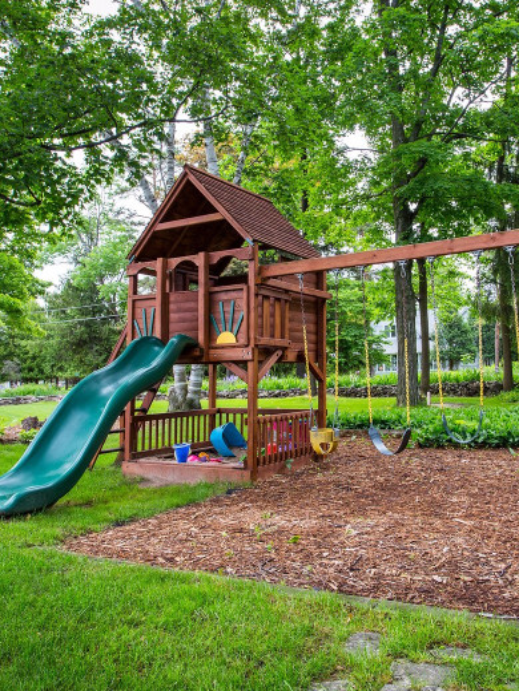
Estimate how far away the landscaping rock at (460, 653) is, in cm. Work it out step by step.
Endpoints: (430, 651), (483, 656)
Real size: about 26.0 cm
Size in pixels = sqrt((483 - 430)^2 + (656 - 651)^2) = 53 px
Focal length: about 560 px
Depth = focal length * real size / size in pixels = 560 * 26.0 / 53 = 274.7 cm
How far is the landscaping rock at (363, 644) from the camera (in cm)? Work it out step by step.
Endpoints: (346, 641), (380, 644)
Real size: about 17.8 cm
Size in pixels = sqrt((380 - 346)^2 + (644 - 641)^2) = 34 px
Depth = focal length * real size / size in pixels = 560 * 17.8 / 34 = 293.2 cm
